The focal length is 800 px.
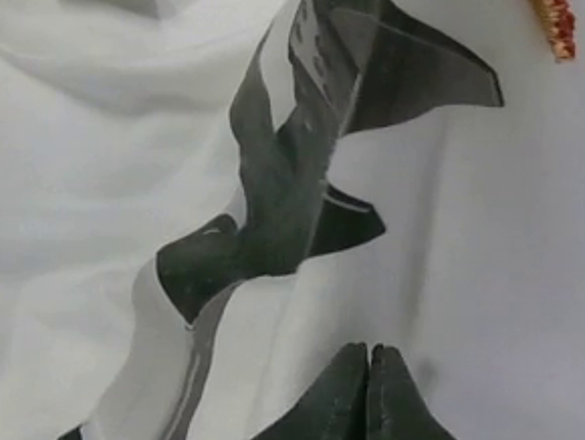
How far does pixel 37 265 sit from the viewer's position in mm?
277

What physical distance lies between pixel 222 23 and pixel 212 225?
72mm

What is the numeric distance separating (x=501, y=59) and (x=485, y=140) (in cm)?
1.5

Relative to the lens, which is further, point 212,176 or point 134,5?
point 134,5

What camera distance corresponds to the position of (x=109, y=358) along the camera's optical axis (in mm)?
261

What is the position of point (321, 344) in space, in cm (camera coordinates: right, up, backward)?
(0.6, -2.3, -14.6)

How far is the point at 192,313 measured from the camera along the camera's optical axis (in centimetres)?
23.6

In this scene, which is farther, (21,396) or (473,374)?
(21,396)

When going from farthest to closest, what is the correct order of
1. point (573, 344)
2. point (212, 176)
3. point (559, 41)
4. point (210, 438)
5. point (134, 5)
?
point (134, 5) → point (212, 176) → point (210, 438) → point (573, 344) → point (559, 41)

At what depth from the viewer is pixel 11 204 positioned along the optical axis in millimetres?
286

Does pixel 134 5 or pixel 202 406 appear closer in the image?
pixel 202 406

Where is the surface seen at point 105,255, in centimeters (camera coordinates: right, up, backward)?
(-6.0, -1.2, -27.0)

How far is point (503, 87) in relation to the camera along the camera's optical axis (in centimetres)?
13.5

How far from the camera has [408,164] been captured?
138mm

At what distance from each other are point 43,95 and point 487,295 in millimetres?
197

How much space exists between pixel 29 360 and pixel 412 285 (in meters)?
0.167

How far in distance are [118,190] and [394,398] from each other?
0.183m

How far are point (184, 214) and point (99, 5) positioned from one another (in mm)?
88

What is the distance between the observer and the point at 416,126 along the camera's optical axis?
13.6 cm

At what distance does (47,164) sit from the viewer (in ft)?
0.937

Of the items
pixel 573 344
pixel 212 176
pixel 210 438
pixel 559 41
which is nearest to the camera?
pixel 559 41

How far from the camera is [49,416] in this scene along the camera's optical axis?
0.863 feet

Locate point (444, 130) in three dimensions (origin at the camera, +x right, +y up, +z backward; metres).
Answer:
(0.027, 0.016, -0.137)
